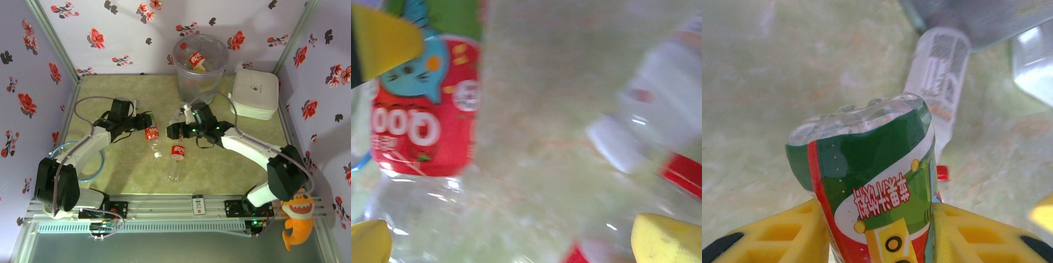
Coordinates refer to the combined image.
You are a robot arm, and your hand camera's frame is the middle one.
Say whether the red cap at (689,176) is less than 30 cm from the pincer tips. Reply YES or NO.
YES
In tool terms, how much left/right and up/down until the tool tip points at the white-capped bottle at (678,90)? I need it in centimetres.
9.4 cm right and 2.1 cm up
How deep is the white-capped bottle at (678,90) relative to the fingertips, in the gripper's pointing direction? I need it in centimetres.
8.0 cm
